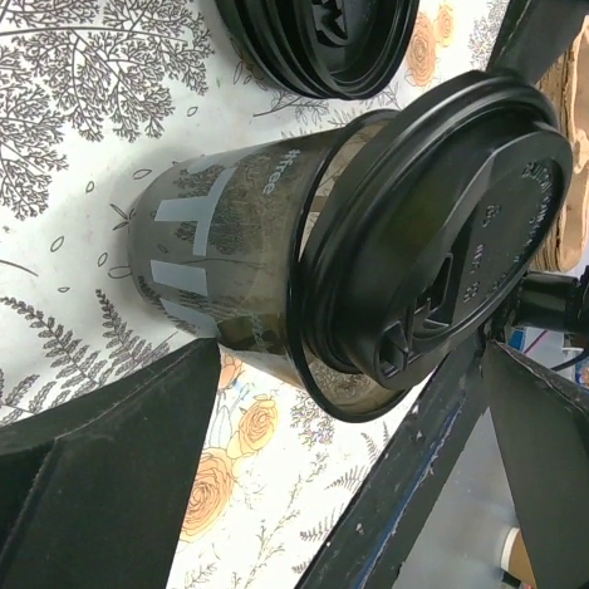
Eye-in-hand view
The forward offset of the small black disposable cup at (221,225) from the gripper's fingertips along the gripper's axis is 1.6 cm.
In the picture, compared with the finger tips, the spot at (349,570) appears lower.
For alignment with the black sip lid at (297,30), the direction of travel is left.
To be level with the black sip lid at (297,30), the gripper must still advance 9.7 cm.
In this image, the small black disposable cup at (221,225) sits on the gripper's left.
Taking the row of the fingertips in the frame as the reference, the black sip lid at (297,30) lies above it.
